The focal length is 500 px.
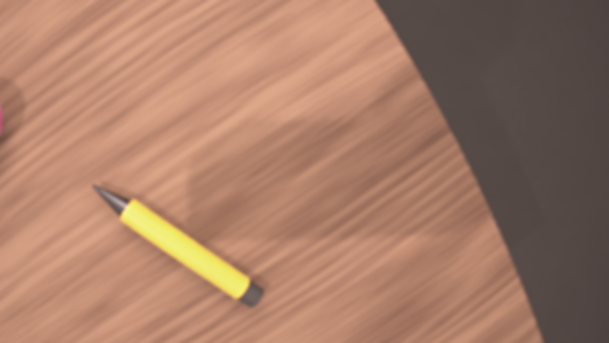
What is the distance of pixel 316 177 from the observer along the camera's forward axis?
270mm

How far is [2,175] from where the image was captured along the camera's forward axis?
0.773 ft

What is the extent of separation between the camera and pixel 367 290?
283mm

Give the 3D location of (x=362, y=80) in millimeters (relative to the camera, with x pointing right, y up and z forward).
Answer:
(32, 50, 269)

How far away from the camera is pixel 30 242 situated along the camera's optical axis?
0.796 ft

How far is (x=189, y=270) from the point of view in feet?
0.86

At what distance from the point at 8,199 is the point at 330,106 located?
185 mm

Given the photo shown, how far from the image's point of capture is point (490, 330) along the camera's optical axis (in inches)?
12.00

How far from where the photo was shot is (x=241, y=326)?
0.889 feet

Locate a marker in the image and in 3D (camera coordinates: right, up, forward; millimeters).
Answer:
[183, 248], at (-62, -40, 247)

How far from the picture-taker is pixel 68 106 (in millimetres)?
239

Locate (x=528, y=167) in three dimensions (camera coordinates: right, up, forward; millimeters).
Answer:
(540, 16, 1113)
